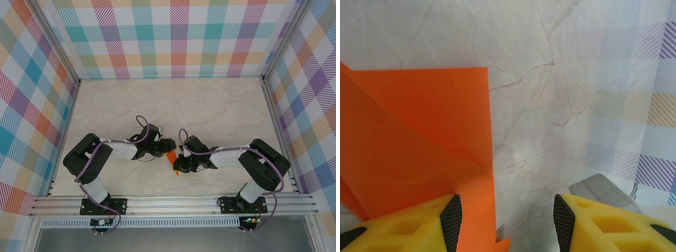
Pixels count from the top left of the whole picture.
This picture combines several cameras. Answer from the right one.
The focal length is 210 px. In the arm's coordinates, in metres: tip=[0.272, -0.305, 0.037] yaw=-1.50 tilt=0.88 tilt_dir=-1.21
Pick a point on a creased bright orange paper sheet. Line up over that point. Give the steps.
Creased bright orange paper sheet: at (419, 136)
Where the gripper would land: (477, 189)
Gap right in the picture: about -0.028 m
Gap up in the picture: about 0.034 m
Picture right, in the arm's axes = (cos(yaw), sin(yaw)) = (cos(-1.50), sin(-1.50)) = (0.071, -0.997)
Picture up, in the arm's axes = (-sin(yaw), cos(yaw)) = (0.997, 0.071)
Move = gap right * picture right + gap up * picture up = -0.028 * (0.071, -0.997) + 0.034 * (0.997, 0.071) = (0.032, 0.030) m
New position = tip + move = (0.272, -0.305) + (0.032, 0.030) = (0.304, -0.275) m
Length of the move = sqrt(0.032^2 + 0.030^2) = 0.044 m
Already lined up (within 0.02 m)? 0.044 >= 0.02, so no
